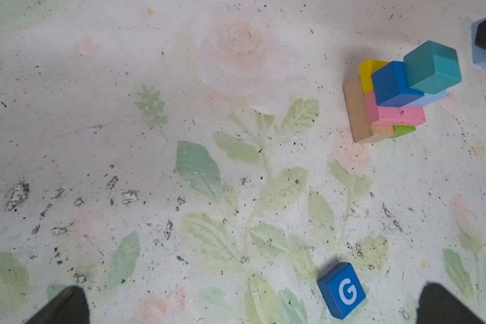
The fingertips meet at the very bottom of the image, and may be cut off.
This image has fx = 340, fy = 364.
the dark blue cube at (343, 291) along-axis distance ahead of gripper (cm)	13
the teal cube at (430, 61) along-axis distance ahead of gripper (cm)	20
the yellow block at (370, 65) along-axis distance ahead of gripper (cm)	25
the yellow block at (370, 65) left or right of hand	right
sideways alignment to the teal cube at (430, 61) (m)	0.15 to the right
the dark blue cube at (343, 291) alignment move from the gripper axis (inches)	3 to the right, 6 down
